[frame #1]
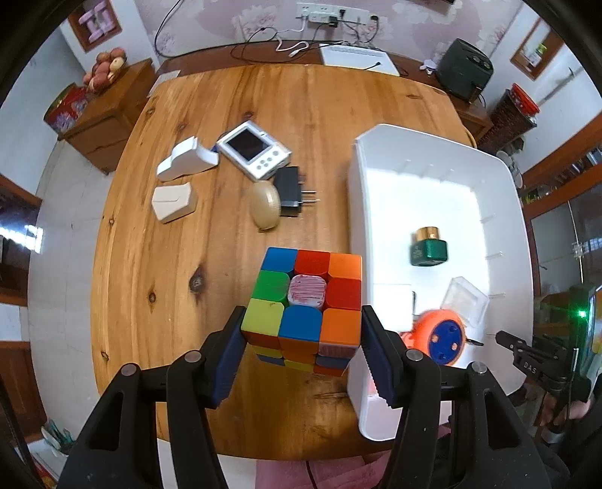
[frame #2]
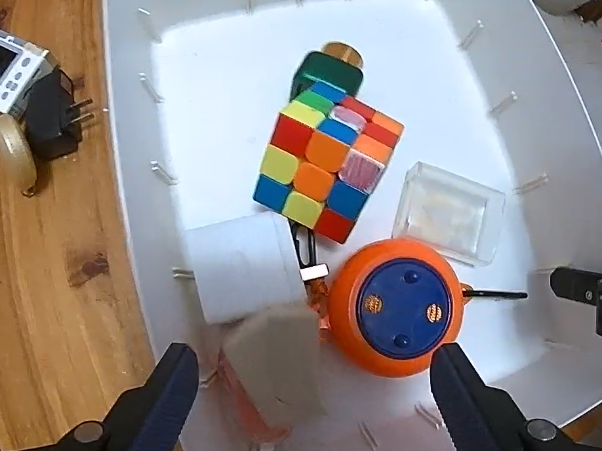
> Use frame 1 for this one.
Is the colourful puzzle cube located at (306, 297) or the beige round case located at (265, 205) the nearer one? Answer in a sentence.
It looks like the colourful puzzle cube is nearer.
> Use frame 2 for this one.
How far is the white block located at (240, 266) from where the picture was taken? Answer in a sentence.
I'd say 0.210 metres.
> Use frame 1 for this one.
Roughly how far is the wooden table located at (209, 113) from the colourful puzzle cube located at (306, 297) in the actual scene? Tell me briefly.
Around 0.360 metres, point to point.
